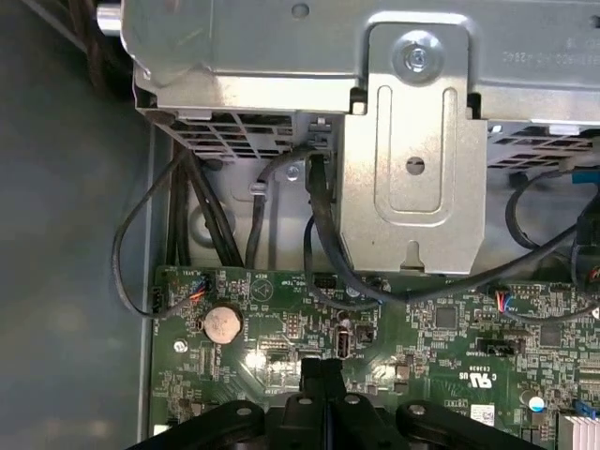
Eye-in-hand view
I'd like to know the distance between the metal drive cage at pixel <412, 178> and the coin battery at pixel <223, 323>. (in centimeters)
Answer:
Roughly 12.9cm.
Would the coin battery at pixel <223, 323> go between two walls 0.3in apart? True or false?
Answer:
False
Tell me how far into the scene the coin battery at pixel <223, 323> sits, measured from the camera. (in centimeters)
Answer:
Roughly 20.0cm from the viewpoint.
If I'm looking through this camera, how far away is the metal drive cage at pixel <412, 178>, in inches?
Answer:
Somewhere near 4.9in.
